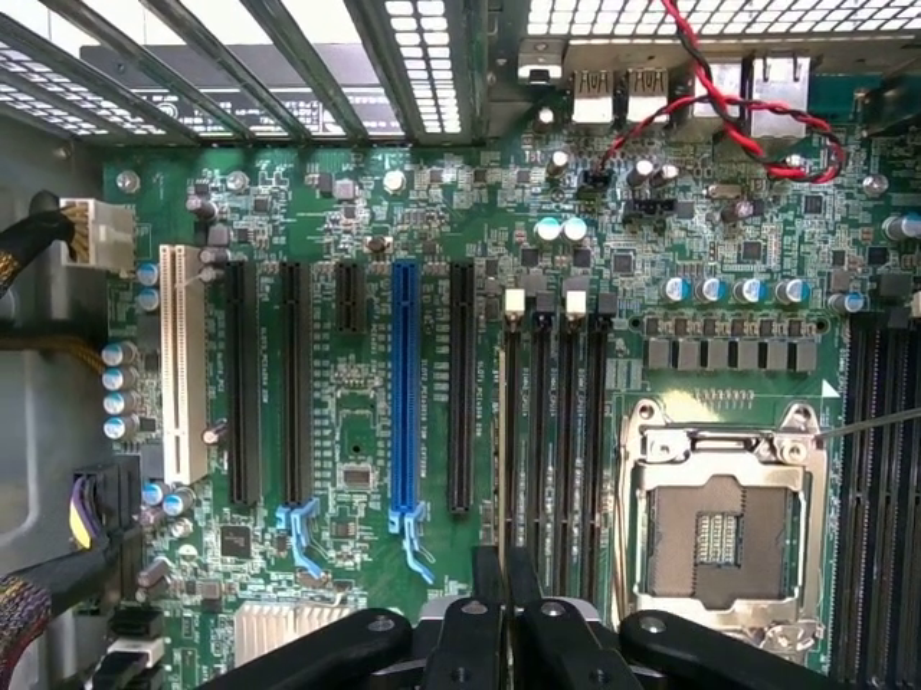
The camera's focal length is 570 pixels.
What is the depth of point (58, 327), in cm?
20.1
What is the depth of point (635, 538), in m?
0.211
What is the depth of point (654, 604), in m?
0.210
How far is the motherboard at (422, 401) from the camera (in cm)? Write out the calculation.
Physical span: about 27.4 cm
Edge pixels: (109, 410), (847, 391)
Span in pixels = sqrt((847 - 109)^2 + (410 - 391)^2) = 738 px
Depth = focal length * physical span / span in pixels = 570 * 27.4 / 738 = 21.2 cm
